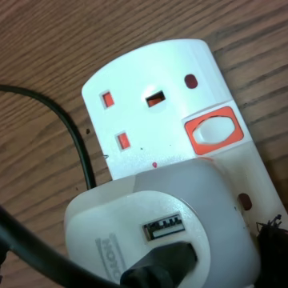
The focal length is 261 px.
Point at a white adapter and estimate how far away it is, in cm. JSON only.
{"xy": [158, 224], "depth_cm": 8.1}
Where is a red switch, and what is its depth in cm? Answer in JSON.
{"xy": [212, 133], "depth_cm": 10.9}
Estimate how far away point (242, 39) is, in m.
0.128
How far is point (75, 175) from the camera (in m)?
0.166
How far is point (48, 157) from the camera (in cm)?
17.5
